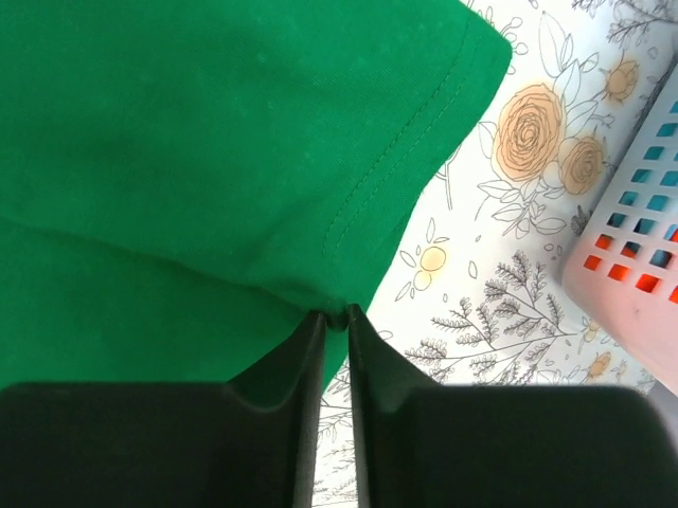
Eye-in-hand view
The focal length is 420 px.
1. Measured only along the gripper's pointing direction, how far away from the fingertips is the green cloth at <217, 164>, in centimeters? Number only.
1.4
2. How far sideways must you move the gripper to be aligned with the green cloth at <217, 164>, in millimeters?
left by 33
